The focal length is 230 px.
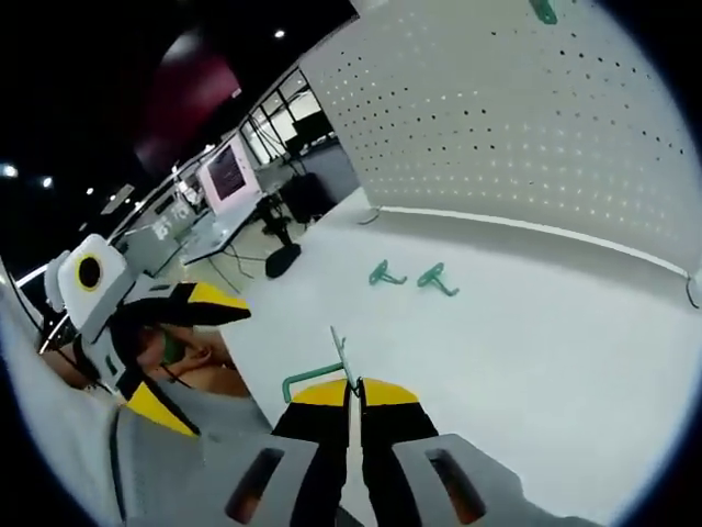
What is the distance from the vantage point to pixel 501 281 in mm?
244

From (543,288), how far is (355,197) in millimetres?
527

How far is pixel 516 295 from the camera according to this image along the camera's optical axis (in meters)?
0.221

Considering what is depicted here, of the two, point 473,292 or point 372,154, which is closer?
point 473,292

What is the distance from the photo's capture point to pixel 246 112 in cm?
441.3

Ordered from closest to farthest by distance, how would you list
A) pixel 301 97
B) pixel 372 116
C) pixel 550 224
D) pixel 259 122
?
pixel 550 224 → pixel 372 116 → pixel 301 97 → pixel 259 122

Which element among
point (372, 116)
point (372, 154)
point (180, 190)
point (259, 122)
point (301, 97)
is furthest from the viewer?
point (259, 122)

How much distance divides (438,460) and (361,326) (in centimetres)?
24.7

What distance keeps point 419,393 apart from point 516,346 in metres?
0.108

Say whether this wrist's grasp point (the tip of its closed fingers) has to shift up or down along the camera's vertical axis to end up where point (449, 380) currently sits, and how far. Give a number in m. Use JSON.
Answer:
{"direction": "down", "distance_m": 0.050}

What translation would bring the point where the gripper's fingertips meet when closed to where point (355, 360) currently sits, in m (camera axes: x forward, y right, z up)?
(0.130, -0.010, -0.049)

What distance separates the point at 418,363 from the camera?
22.2 cm

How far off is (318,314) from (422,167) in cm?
29.2

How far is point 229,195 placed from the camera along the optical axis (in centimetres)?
72.0

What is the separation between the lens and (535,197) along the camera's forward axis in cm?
24.0

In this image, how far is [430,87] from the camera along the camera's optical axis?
0.750ft

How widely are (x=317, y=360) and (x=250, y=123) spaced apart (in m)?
6.740

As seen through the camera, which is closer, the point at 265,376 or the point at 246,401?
the point at 246,401

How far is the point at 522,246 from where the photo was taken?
26.3 centimetres

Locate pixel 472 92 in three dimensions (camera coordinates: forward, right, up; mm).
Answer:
(198, 148, 225)

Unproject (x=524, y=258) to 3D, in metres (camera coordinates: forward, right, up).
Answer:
(0.248, 0.226, 0.017)

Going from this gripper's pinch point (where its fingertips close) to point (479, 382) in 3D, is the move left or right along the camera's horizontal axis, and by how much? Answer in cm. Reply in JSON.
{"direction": "right", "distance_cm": 10.6}

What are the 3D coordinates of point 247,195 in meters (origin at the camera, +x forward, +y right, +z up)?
(0.686, -0.357, 0.252)

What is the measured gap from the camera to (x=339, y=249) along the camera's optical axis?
0.456 metres

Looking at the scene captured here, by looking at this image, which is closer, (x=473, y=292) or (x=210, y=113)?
(x=473, y=292)

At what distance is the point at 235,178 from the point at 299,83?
452.2 cm

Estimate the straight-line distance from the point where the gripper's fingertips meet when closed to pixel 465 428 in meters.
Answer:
0.120
